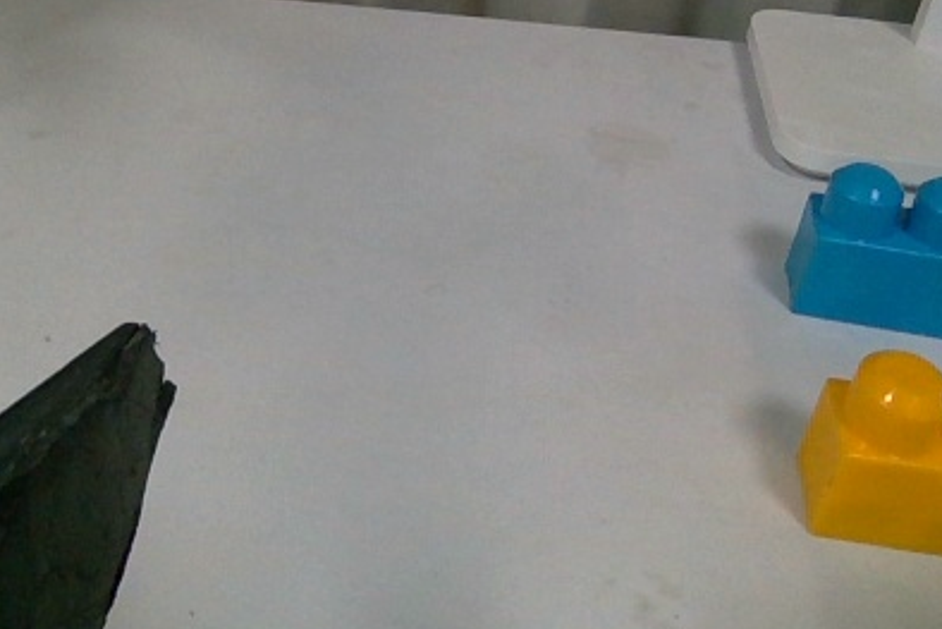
> Along the gripper's pointing direction, how far is the fingertip plane from the yellow block at (888, 453)?
approx. 4.6in
> The yellow block at (888, 453) sits on which side of the fingers, left or right?
right
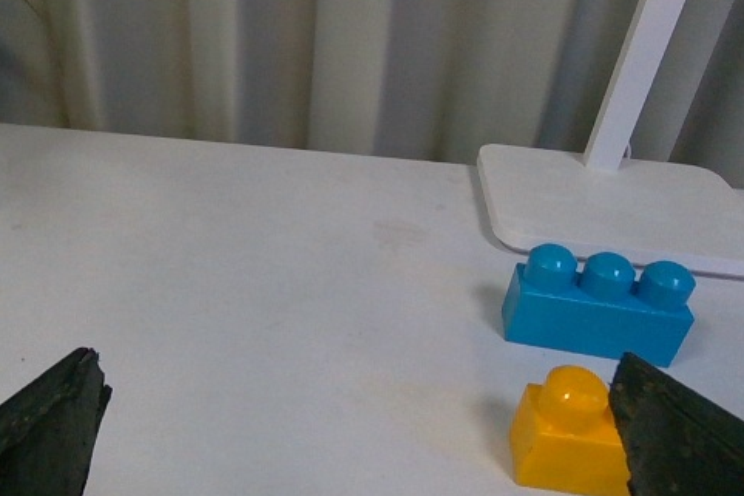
> Along the gripper's pointing direction, how far is the fingertip plane from the yellow block?
approx. 4.6in
> The yellow block sits on which side of the fingers, left or right?
right
